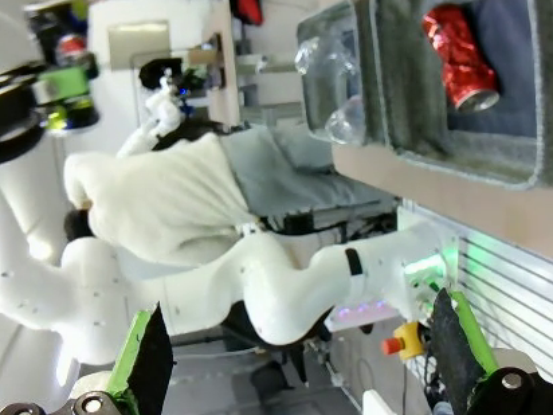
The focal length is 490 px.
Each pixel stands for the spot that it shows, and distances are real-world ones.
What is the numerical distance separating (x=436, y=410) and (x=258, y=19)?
14.770ft

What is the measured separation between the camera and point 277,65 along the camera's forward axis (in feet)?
7.49

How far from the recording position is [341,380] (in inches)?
178.59

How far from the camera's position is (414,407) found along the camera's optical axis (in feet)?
9.77

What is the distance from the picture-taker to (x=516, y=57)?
454 millimetres

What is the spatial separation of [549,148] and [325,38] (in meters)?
0.63

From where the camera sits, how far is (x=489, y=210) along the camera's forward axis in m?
0.56

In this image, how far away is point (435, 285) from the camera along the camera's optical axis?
91.1cm

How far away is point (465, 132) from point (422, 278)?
41.3 cm

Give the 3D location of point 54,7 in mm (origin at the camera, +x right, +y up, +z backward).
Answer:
(-171, 151, -328)

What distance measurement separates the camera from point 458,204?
24.53 inches

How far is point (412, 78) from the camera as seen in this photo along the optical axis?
613 millimetres

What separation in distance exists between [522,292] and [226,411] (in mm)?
3909

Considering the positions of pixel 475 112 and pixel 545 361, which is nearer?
pixel 475 112

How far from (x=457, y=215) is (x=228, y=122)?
1.92m

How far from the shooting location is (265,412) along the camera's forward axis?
414.7 centimetres

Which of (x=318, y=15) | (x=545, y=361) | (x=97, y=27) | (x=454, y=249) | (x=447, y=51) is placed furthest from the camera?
(x=97, y=27)

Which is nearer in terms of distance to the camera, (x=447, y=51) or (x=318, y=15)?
(x=447, y=51)

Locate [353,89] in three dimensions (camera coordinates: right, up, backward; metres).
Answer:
(0.143, 0.219, -0.886)

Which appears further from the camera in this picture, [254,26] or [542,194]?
[254,26]

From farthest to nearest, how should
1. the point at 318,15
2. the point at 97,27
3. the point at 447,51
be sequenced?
1. the point at 97,27
2. the point at 318,15
3. the point at 447,51

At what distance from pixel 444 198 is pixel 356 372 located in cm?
371.8

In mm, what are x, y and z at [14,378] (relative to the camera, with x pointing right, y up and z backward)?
(-1813, -1199, -2922)
